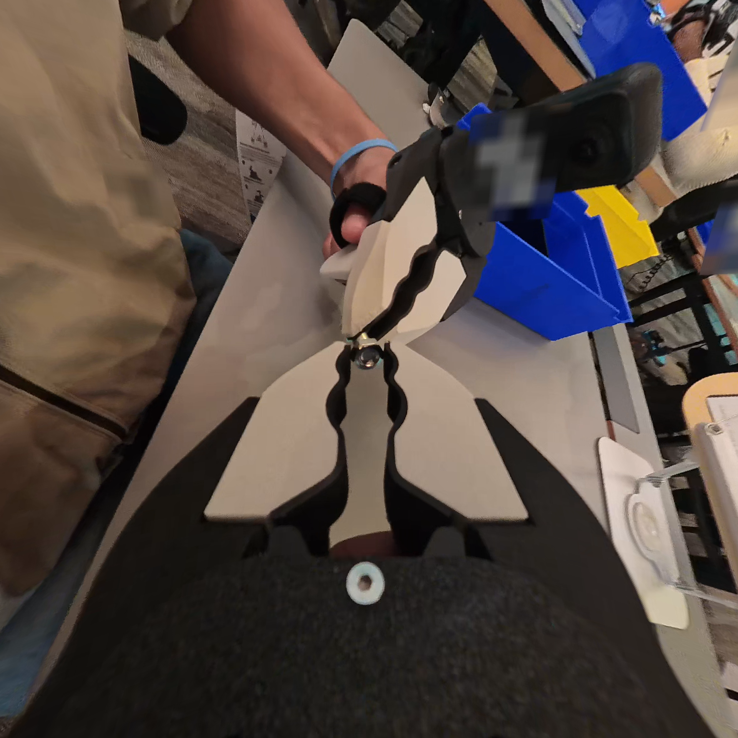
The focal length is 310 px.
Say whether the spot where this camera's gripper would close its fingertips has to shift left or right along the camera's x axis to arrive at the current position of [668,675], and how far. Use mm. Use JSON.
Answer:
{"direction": "right", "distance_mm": 43}

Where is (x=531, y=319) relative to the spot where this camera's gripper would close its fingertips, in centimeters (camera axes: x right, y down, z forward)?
(23.7, -6.3, 30.7)

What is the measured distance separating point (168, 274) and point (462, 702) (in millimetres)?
354

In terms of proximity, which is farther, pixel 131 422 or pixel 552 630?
pixel 131 422

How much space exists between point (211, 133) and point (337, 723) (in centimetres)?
159.6

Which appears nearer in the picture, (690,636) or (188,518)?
(188,518)

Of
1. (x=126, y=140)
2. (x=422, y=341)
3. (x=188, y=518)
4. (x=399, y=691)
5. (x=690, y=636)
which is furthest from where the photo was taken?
(x=690, y=636)

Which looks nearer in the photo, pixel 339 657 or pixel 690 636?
pixel 339 657

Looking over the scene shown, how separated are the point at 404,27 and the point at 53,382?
295.2 centimetres

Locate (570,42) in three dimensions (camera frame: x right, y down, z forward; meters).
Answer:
(0.352, -0.569, 0.540)

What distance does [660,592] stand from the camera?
41.1cm

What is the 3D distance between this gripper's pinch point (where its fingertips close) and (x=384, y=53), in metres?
0.651

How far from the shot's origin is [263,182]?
754 mm

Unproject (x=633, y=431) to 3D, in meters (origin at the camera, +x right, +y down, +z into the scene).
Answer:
(0.462, 0.110, 0.542)

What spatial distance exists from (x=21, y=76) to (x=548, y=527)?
283 mm

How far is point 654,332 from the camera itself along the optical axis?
2752mm

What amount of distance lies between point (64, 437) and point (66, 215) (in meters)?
0.149

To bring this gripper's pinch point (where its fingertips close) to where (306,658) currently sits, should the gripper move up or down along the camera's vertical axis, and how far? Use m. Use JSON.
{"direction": "down", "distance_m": 0.048}

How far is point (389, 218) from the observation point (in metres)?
0.144

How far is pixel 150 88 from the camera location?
30.8 centimetres

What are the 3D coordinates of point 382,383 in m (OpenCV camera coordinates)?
(0.013, 0.013, 0.296)

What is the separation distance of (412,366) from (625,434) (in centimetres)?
59.7

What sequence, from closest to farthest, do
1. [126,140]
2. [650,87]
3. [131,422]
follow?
[650,87], [126,140], [131,422]

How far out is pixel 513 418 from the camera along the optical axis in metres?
0.381

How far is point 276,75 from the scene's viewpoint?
25.1 cm

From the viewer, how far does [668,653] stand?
0.384 m

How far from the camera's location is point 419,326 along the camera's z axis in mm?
163
